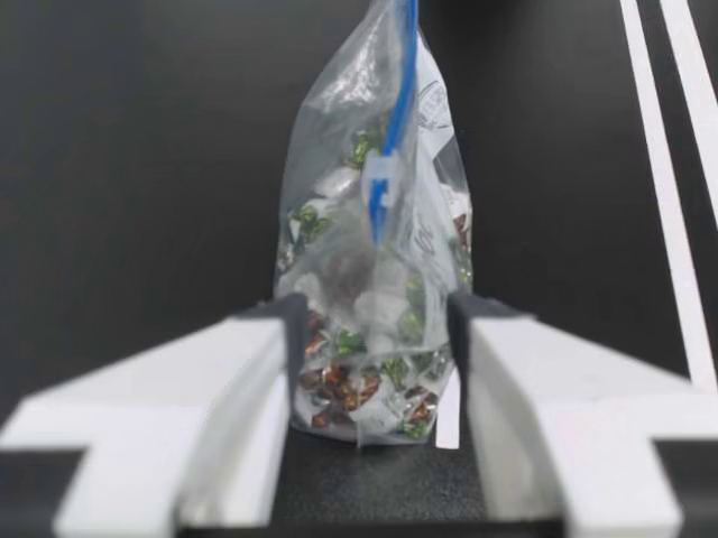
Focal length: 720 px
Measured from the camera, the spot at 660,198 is 371 mm away.
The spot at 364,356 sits 244 mm from the camera.
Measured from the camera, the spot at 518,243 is 350 mm away.
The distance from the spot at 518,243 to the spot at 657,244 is 69 mm.
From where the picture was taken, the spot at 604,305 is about 329 mm away.
